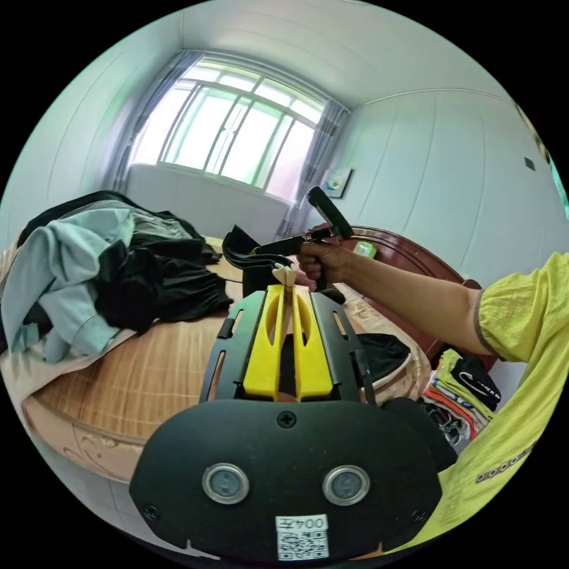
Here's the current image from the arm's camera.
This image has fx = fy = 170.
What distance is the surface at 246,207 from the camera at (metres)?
Roughly 3.04 meters
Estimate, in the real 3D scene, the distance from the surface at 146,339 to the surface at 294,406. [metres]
Roughly 0.70 meters
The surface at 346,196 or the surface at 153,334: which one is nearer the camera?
The surface at 153,334
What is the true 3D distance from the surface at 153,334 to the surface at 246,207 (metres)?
Roughly 3.12 meters
